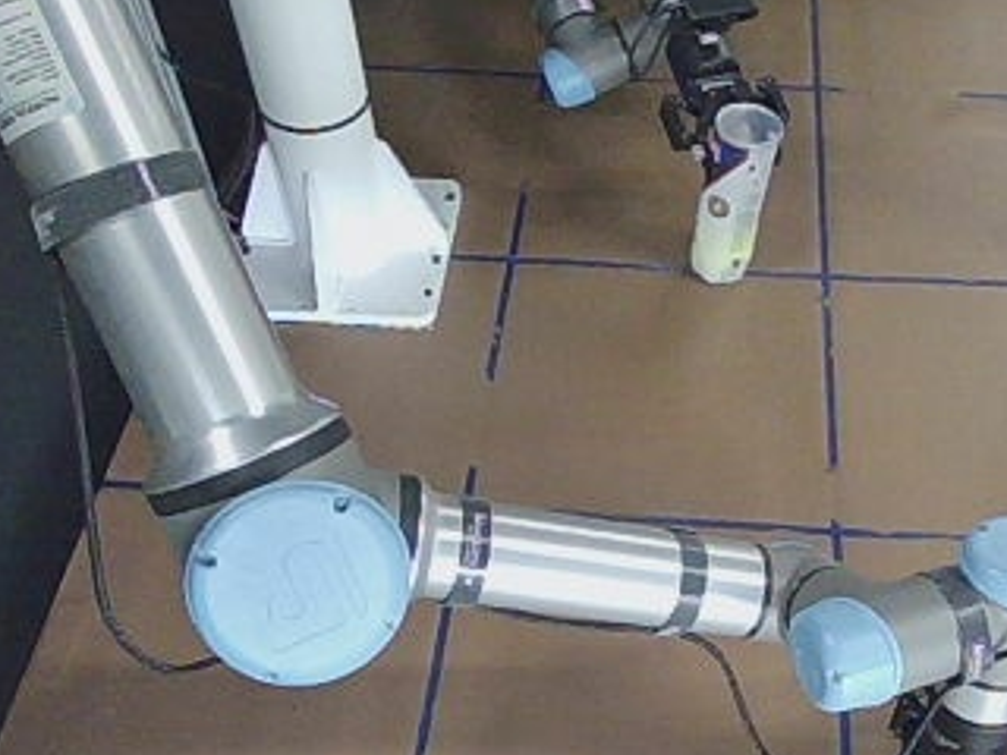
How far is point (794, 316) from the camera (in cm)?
143.0
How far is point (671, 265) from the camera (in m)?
1.48
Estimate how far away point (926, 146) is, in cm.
162.5
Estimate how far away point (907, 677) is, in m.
0.78
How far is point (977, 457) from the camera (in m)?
1.30
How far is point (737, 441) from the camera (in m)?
1.31
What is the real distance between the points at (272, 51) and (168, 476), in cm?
75.8
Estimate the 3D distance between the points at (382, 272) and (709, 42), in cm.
47.0
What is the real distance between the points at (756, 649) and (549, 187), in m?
0.76
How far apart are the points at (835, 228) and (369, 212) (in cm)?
59.8
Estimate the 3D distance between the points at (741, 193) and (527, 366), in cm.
31.6
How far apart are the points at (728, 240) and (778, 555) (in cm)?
62.8
